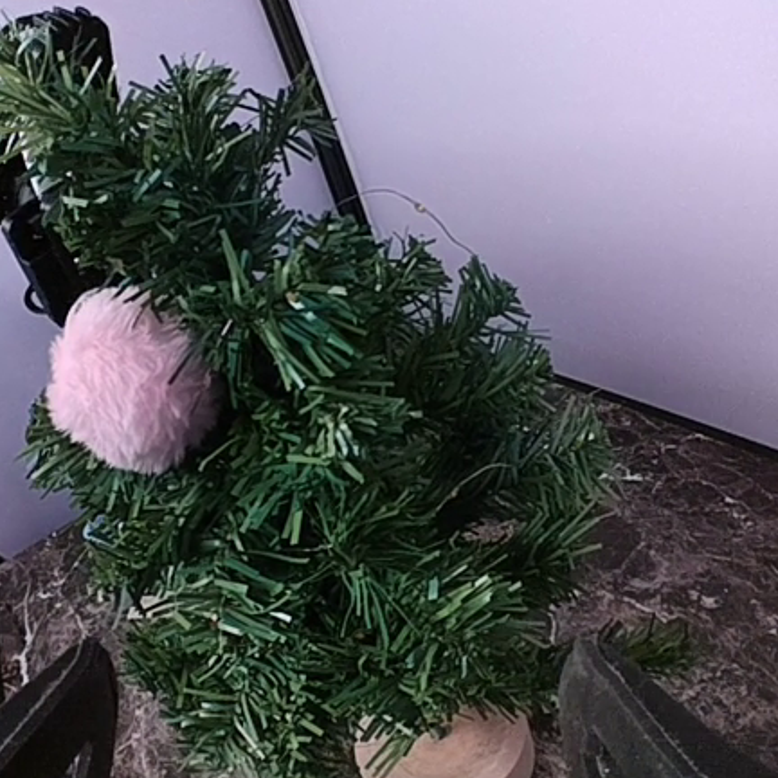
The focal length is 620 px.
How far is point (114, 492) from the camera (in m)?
0.20
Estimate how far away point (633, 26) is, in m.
0.42
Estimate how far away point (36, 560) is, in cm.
72.0
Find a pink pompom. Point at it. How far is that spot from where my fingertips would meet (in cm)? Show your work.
Where the fingertips would meet: pixel (338, 683), depth ≈ 9.4 cm
Pink pompom: pixel (130, 395), depth ≈ 16.5 cm
Forward = object depth - fingertip depth = 16.5 - 9.4 = 7.1 cm
Right of the fingertips ≈ -5.8 cm
Down from the fingertips ≈ -4.5 cm
Total distance = √(forward² + right² + down²) = √(7.1² + (-5.8)² + (-4.5)²) = 10.2 cm
